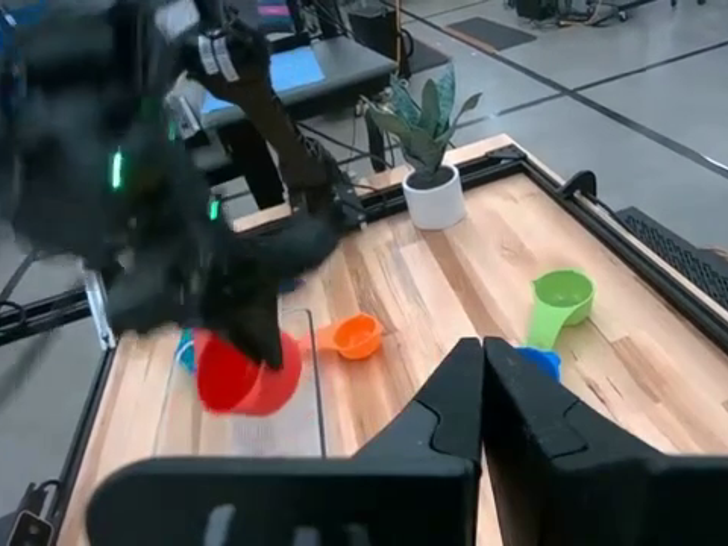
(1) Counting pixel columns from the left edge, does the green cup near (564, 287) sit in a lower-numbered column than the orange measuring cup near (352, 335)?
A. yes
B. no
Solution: B. no
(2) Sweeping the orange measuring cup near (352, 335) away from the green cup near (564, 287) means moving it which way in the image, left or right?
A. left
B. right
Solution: A. left
